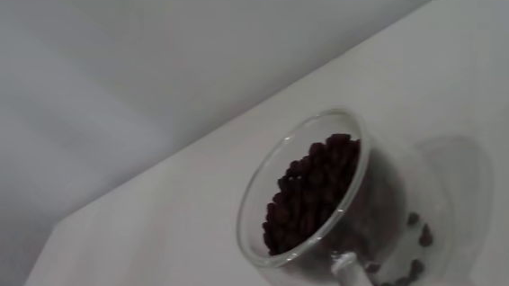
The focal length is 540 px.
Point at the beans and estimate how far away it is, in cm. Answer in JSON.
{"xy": [310, 189], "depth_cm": 28.5}
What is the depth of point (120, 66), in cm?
57.4
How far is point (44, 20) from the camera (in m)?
0.535
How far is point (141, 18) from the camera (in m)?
0.516
